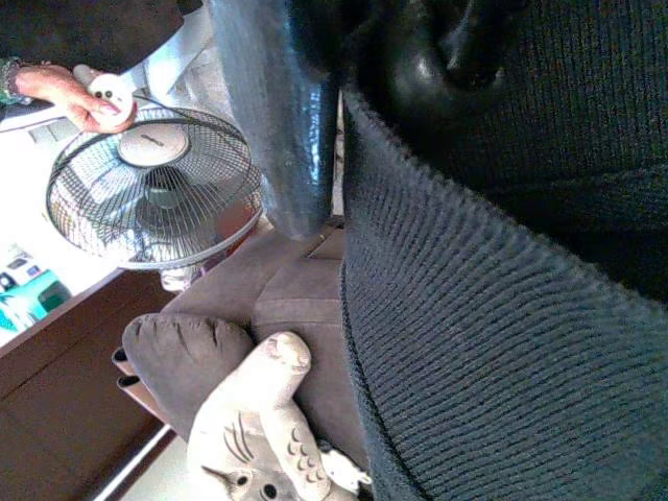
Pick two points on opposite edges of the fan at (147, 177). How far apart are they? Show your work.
Actual span ≈ 20.1 cm
Endpoints: (128, 130), (183, 266)
Span in pixels = √((183 - 128)² + (266 - 130)²) = 147 px
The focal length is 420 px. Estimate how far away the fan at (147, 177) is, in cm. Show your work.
Depth = focal length × actual span / span in pixels = 420 × 20.1 / 147 = 57.4 cm
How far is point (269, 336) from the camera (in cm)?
56.0
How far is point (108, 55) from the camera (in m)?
0.644
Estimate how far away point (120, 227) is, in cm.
58.7
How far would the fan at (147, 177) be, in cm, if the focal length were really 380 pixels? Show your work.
Depth = focal length × actual span / span in pixels = 380 × 20.1 / 147 = 52.0 cm
